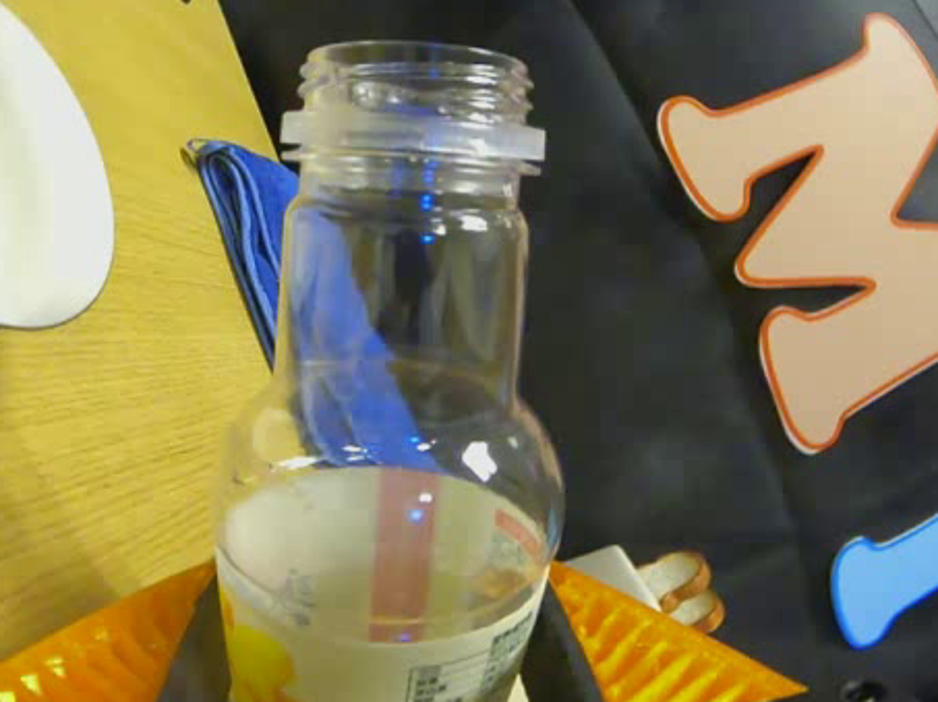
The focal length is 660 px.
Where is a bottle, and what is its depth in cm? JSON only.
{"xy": [390, 485], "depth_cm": 9.2}
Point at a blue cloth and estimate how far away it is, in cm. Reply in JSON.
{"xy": [353, 413], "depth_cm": 9.5}
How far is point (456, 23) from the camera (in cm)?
60.8
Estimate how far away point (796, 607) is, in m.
0.47
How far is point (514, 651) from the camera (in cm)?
10.2
